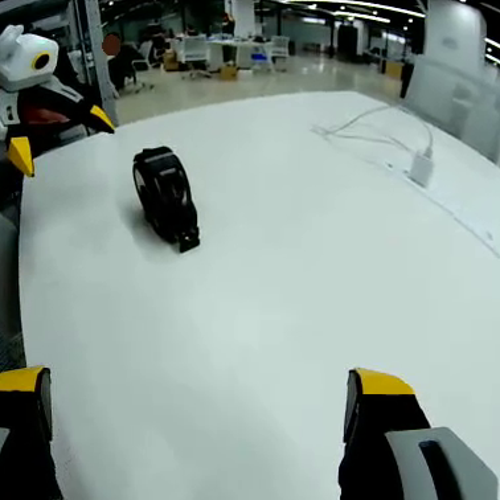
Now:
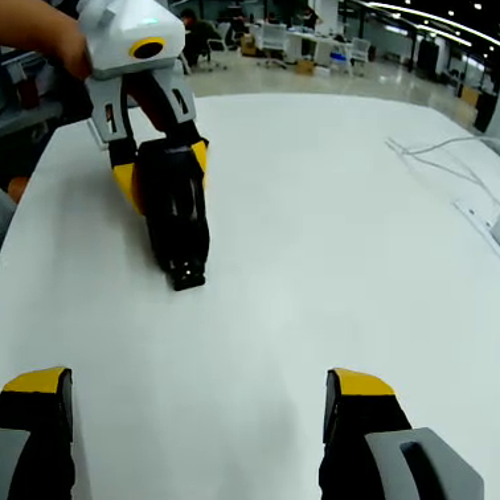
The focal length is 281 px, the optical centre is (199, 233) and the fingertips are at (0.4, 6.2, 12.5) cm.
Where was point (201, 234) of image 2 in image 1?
[191, 211]
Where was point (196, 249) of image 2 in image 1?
[190, 221]
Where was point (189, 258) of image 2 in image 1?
[186, 228]
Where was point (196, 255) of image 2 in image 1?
[191, 225]
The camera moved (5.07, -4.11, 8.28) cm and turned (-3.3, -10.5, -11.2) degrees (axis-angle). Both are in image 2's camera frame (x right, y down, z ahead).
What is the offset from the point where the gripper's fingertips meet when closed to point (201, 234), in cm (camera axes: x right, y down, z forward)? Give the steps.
In image 1: (191, 211)
Lens distortion: small
Corrected for the turn = (191, 211) rotated by (3.3, 10.5, 11.2) degrees = (249, 198)
Parallax in x = 249 - 201 = 48 px
Pixels from centre = 249 - 199 = 50 px
Depth = (focal length * move right - pixels from centre * move ahead) / parallax = (281 * 5.07 - 50 * 8.28) / 48 = (1424.67 - 414) / 48 = 1010.67 / 48 = 21.1 cm
Right of the camera = (x - centre x) * depth / focal length = (201 - 199) * 21.1 / 281 = 0.2 cm
Down from the camera = (y - centre y) * depth / focal length = (234 - 233) * 21.1 / 281 = 0.1 cm
From the fingertips = (right, down, depth) - fingertips = (0.2, 0.1, 21.1) - (0.4, 6.2, 12.5) = (-0.2, -6.1, 8.6) cm
Between the fingers? no
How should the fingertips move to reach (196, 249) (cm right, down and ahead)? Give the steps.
In image 1: (190, 221)
Lens distortion: small
Corrected for the turn = (190, 221) rotated by (3.3, 10.5, 11.2) degrees = (246, 208)
Parallax in x = 246 - 196 = 50 px
Pixels from centre = 246 - 199 = 47 px
Depth = (focal length * move right - pixels from centre * move ahead) / parallax = (281 * 5.07 - 47 * 8.28) / 50 = (1424.67 - 389.16) / 50 = 1035.51 / 50 = 20.7 cm
Right of the camera = (x - centre x) * depth / focal length = (196 - 199) * 20.7 / 281 = -0.2 cm
Down from the camera = (y - centre y) * depth / focal length = (249 - 233) * 20.7 / 281 = 1.2 cm
From the fingertips = (right, down, depth) - fingertips = (-0.2, 1.2, 20.7) - (0.4, 6.2, 12.5) = (-0.6, -5.0, 8.2) cm
Between the fingers? no
